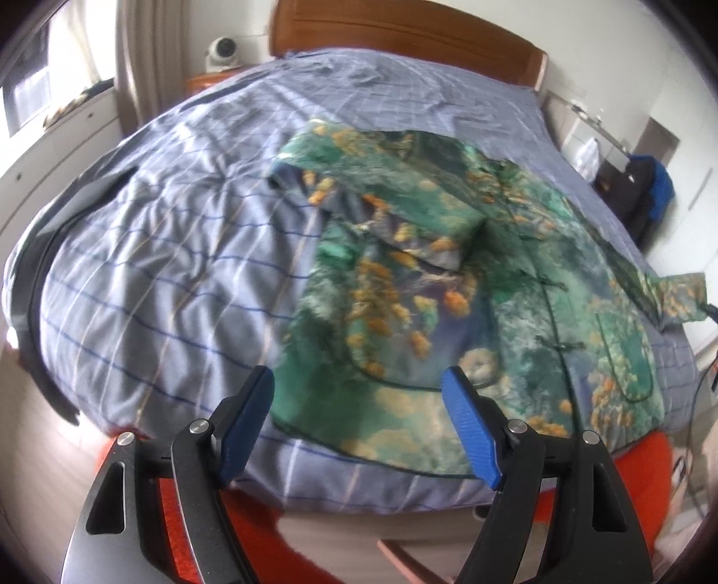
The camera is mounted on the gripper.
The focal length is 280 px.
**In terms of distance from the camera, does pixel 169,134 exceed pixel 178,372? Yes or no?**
Yes

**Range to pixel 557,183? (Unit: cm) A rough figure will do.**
Approximately 60 cm

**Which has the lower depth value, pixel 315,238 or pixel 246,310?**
Pixel 246,310

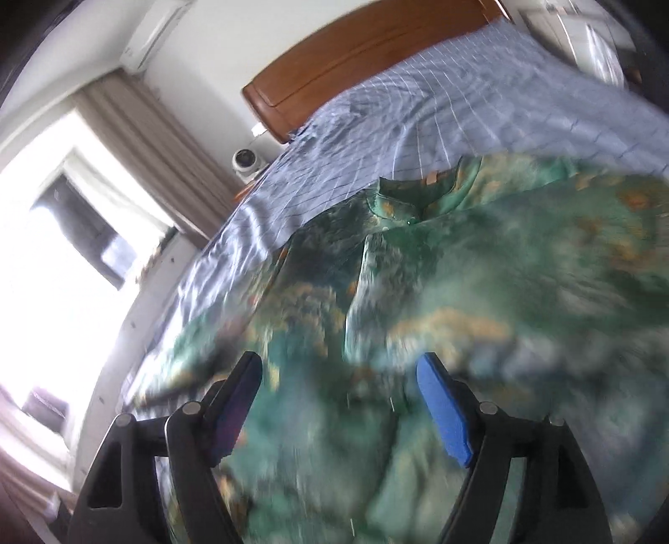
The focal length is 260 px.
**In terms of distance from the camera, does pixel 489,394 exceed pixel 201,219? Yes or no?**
No

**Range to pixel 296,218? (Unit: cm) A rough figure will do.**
Approximately 53 cm

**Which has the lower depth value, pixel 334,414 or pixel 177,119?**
Pixel 334,414

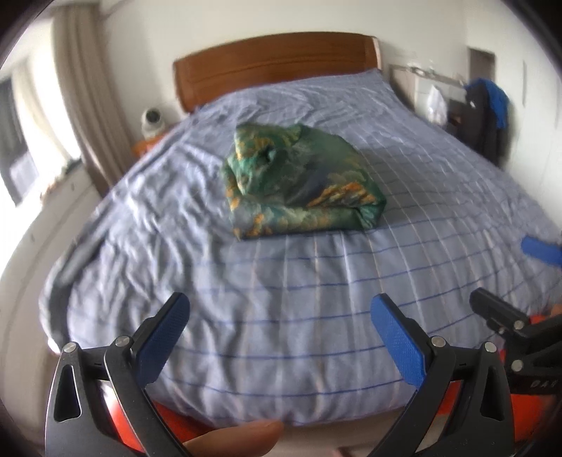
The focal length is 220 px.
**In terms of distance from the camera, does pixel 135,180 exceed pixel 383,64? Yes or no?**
No

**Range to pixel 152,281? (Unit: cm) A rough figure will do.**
Approximately 36 cm

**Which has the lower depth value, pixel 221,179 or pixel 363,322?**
Pixel 363,322

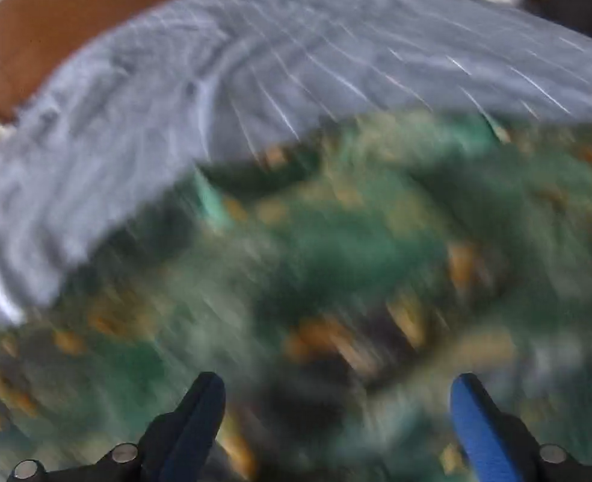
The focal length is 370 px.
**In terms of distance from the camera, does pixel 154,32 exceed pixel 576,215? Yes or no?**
Yes

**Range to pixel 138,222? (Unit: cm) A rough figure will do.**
Approximately 29 cm

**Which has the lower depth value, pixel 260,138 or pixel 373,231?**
Pixel 373,231

